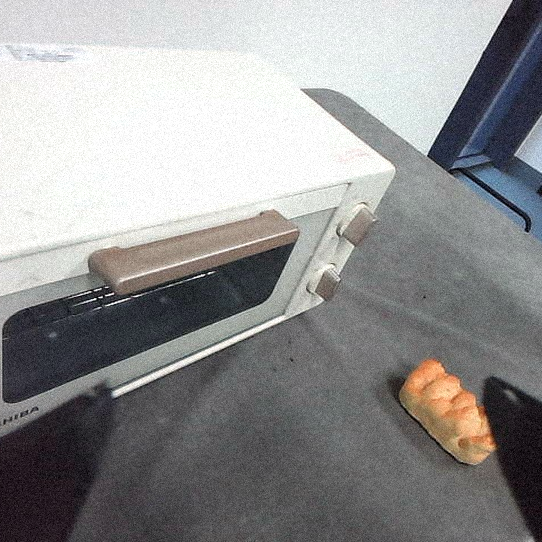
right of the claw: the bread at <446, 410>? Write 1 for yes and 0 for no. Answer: 1
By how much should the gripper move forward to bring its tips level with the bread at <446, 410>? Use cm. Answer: The bread at <446, 410> is 31.0 cm ahead.
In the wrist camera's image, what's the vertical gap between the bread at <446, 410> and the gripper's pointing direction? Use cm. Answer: It's 22.6 cm down.
